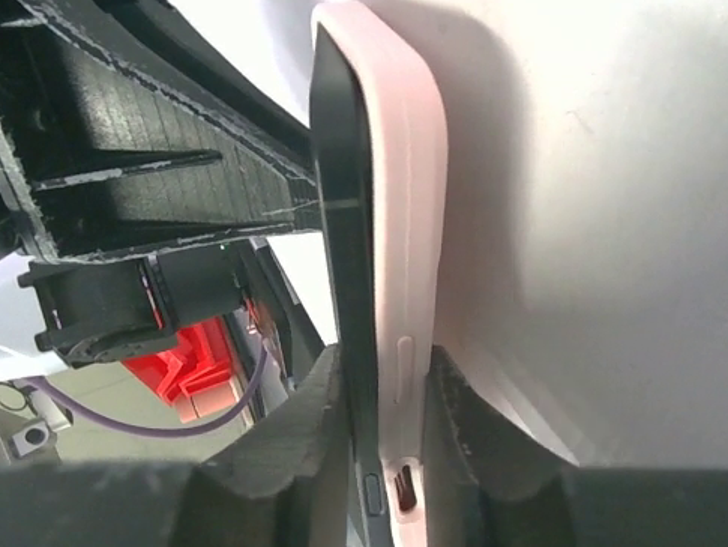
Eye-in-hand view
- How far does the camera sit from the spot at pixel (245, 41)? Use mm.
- In this image, the depth of the spot at pixel (245, 41) is roughly 265 mm.
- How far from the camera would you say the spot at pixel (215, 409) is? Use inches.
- In this image, the depth of the spot at pixel (215, 409) is roughly 39.1 in.
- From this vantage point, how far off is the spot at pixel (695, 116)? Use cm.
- Looking through the camera, the spot at pixel (695, 116) is about 7.0 cm away.
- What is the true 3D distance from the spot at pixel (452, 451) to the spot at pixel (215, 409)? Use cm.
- The estimated distance from the spot at pixel (215, 409) to the spot at pixel (452, 451) is 96.9 cm.
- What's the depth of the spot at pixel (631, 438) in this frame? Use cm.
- The spot at pixel (631, 438) has a depth from the camera of 10.1 cm.
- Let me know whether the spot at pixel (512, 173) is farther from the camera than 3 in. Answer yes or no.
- Yes.
